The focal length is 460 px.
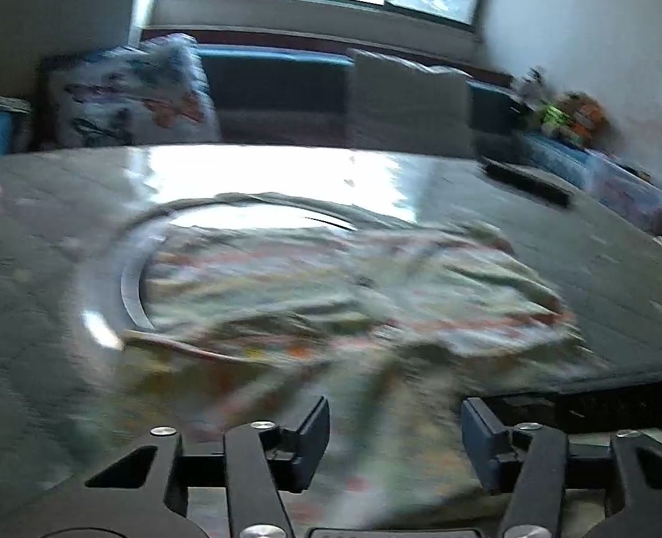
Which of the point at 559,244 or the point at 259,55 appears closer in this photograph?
the point at 559,244

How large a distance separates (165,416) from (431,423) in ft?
0.436

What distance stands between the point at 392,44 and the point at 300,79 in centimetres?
104.5

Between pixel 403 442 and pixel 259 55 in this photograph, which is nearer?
pixel 403 442

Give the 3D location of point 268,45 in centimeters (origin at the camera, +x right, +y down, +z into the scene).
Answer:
(-35.0, -114.0, 211.0)

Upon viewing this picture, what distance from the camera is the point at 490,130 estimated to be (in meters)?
2.138

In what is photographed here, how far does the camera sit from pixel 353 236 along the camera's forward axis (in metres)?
0.434

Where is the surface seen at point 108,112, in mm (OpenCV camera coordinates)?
(-806, -557, 1407)

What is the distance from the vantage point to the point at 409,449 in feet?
0.664

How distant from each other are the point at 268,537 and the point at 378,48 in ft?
8.880

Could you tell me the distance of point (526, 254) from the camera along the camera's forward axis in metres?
0.461

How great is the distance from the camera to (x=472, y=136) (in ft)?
6.936

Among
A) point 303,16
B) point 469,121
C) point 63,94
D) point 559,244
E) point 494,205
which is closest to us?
point 559,244

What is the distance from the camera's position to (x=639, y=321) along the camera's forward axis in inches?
14.54

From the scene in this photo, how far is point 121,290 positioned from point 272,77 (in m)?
1.717

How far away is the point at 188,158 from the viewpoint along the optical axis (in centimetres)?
57.4

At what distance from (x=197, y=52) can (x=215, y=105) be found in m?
0.250

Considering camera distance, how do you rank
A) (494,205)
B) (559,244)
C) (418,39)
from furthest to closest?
(418,39) → (494,205) → (559,244)

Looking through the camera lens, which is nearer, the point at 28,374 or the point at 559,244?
the point at 28,374

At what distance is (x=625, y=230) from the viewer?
61.6cm

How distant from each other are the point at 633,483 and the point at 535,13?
112.08 inches

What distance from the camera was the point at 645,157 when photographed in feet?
5.209

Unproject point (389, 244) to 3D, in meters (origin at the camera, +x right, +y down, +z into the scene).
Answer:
(0.055, -0.023, 0.423)
